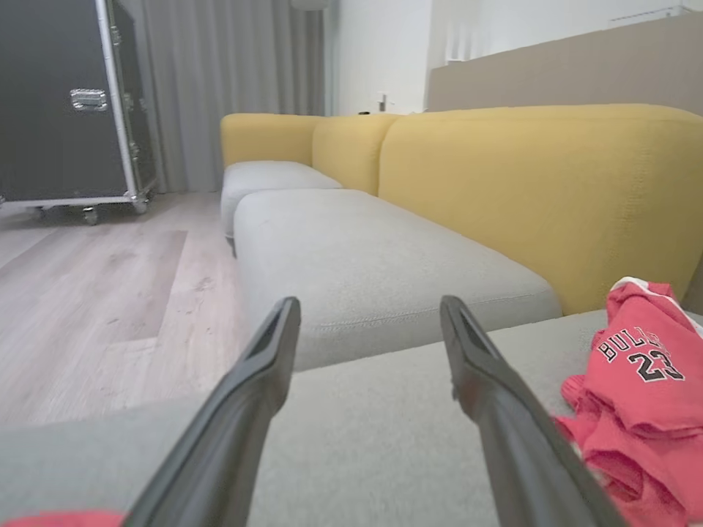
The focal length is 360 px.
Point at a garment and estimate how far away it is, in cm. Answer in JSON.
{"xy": [671, 430], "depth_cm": 23.4}
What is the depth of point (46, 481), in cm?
23.1
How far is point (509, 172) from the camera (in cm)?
85.4
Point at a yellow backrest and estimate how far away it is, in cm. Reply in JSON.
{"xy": [581, 187], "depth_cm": 68.7}
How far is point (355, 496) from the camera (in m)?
0.224
